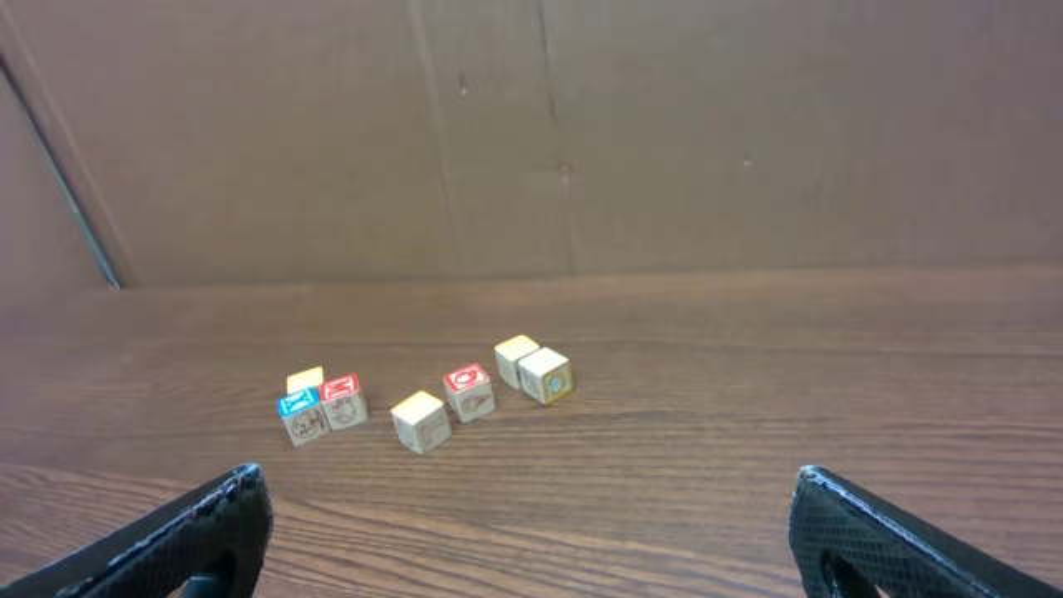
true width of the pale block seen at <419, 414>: 4 centimeters
